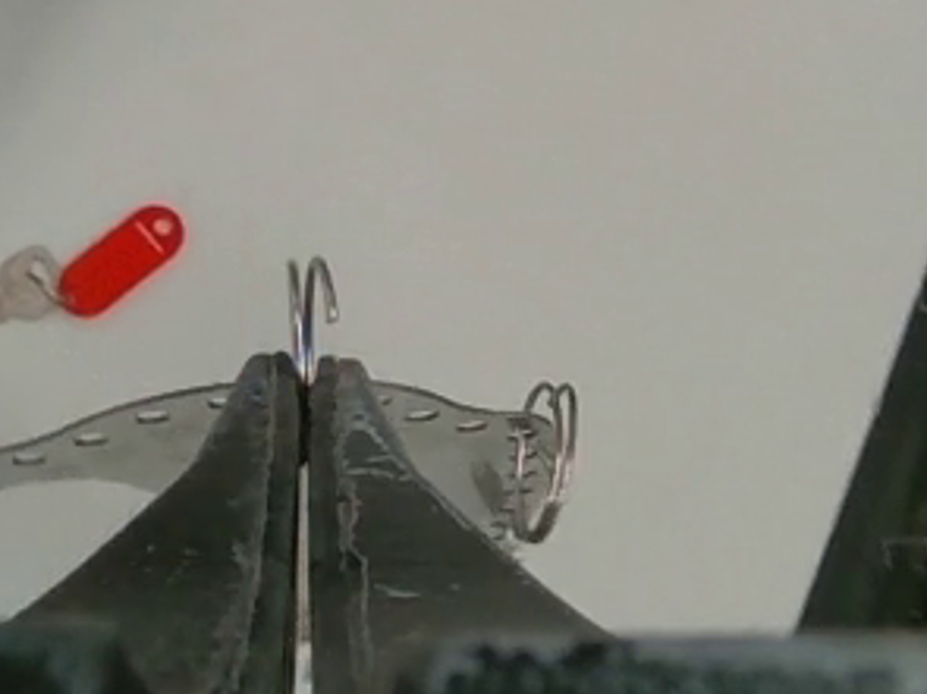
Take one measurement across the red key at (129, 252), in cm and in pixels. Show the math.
True size ≈ 5.0 cm
Opposite edges: (63, 305), (178, 213)
Size in pixels = sqrt((178 - 63)^2 + (305 - 213)^2) = 147 px
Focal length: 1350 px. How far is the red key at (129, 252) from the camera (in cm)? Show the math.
Distance = focal length * true size / size in pixels = 1350 * 5.0 / 147 = 45.9 cm
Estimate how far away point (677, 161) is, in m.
0.441
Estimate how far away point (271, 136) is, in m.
0.470
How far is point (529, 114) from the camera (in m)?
0.456
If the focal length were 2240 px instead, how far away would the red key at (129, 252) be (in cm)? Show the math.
Distance = focal length * true size / size in pixels = 2240 * 5.0 / 147 = 76.2 cm
